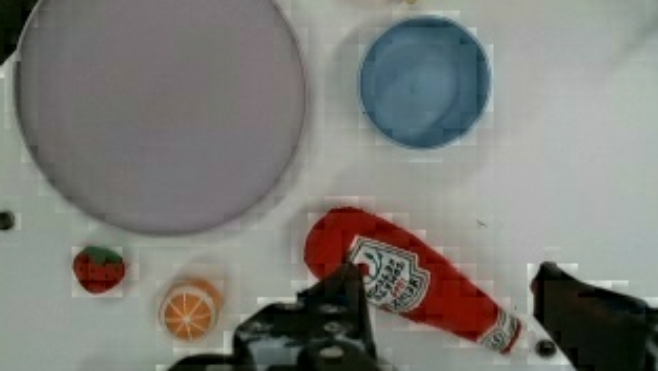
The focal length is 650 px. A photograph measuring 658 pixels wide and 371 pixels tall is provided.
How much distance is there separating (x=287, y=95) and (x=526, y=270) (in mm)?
253

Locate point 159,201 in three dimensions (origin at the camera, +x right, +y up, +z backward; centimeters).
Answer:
(-14.4, -1.3, -55.3)

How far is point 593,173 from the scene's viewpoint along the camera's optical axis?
1.842 feet

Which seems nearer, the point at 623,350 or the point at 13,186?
the point at 623,350

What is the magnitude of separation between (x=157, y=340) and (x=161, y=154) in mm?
159

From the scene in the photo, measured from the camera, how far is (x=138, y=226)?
546 mm

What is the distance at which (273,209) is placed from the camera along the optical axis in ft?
1.85

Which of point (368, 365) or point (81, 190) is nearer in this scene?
point (368, 365)

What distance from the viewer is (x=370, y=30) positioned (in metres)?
0.56

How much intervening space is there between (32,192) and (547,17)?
18.42 inches

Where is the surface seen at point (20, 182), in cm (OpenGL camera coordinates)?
(-26.4, 0.3, -55.6)

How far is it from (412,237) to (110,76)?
28.5 centimetres

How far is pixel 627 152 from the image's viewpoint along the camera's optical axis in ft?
1.84

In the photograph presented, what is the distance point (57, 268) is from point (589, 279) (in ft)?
1.49

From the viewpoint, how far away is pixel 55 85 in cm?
53.9

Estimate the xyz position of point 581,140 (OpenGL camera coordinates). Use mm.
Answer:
(217, 39, -562)

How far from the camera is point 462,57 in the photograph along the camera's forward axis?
0.55 meters

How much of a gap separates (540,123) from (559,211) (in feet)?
0.26

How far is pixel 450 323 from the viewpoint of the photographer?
0.53 metres

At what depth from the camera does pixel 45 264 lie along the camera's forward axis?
0.56 metres

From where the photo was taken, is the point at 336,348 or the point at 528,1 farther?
the point at 528,1
